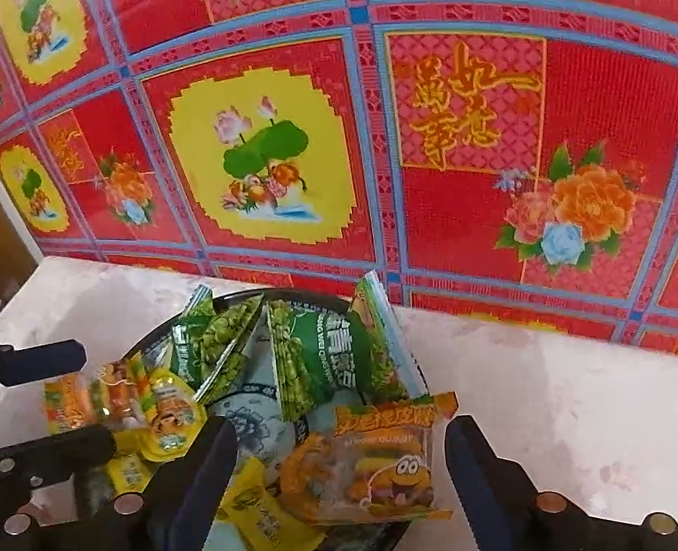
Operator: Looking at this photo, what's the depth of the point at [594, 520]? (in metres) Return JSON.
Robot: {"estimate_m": 0.063}
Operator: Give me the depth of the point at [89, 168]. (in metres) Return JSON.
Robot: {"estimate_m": 0.271}
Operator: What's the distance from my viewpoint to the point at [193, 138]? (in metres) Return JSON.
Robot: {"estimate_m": 0.220}
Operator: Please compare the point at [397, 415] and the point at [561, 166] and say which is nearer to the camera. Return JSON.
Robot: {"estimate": "point at [397, 415]"}
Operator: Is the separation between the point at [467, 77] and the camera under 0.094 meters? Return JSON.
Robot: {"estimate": false}
